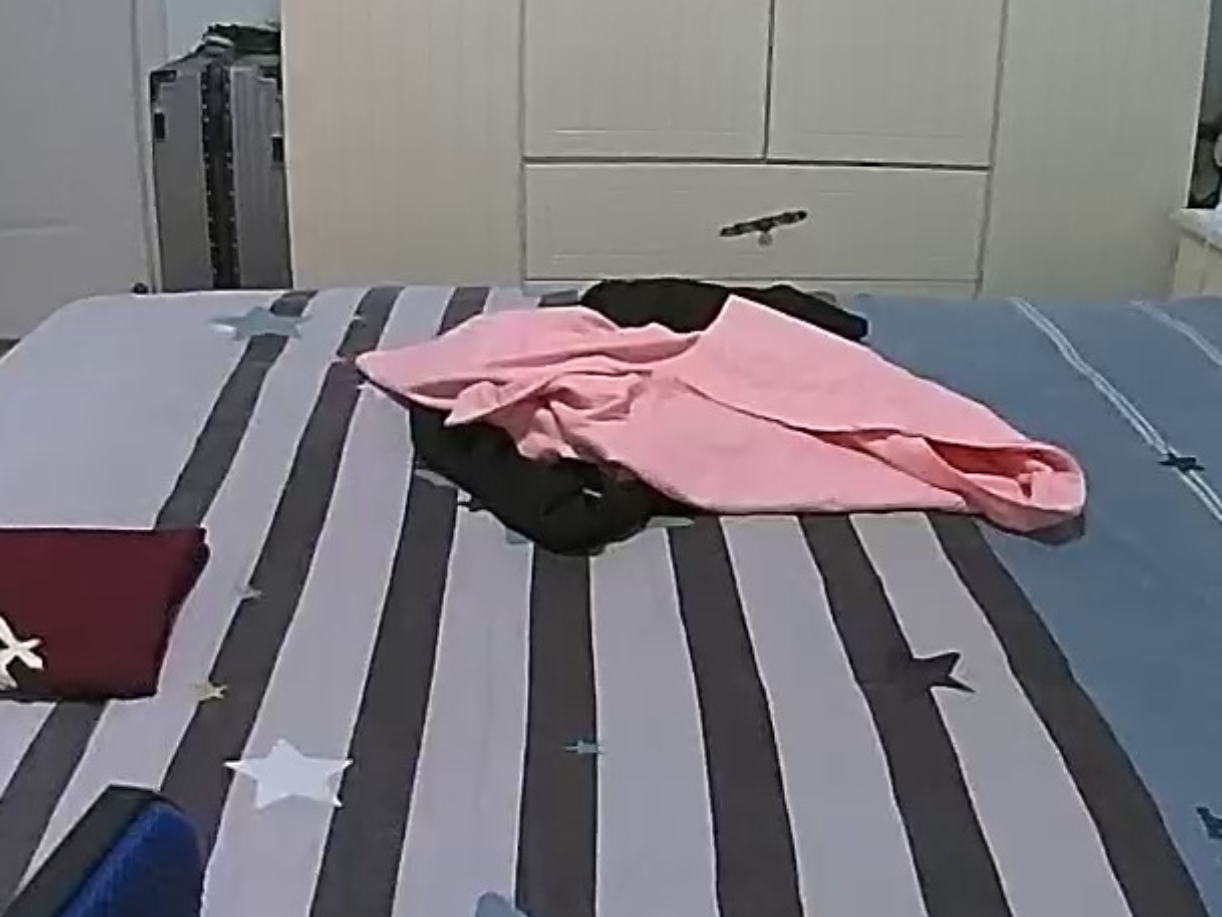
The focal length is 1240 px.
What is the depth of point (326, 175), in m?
1.905
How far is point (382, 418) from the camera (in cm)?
109.0
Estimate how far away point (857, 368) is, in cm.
110.9
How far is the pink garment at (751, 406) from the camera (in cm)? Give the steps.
Real size: about 56.6 cm
Opposite edges: (380, 384), (1003, 421)
Size in pixels = sqrt((1003 - 380)^2 + (421 - 384)^2) = 624 px
Distance = focal length * real size / size in pixels = 1240 * 56.6 / 624 = 112.5 cm
